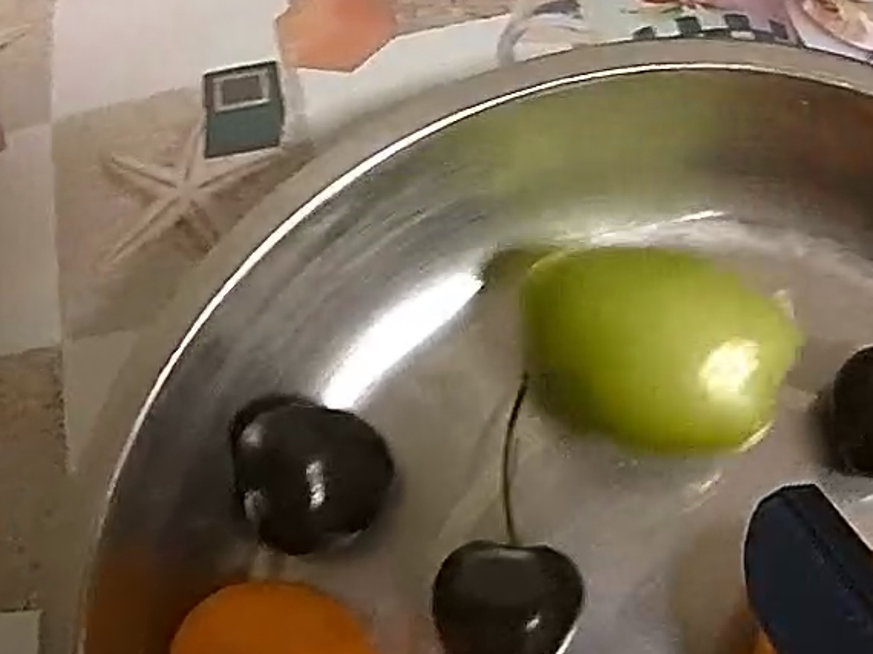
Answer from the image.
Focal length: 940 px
Input: If I'm looking through this camera, how far away is the green fruit at (x=662, y=351) (centimetres)?
Output: 15.4 cm
Input: Width of the green fruit at (x=662, y=351) greater than 2 cm? Answer yes or no.
Output: Yes
Input: The stemmed cherry at (x=509, y=611) — depth (centimetres)?
Output: 15.1 cm
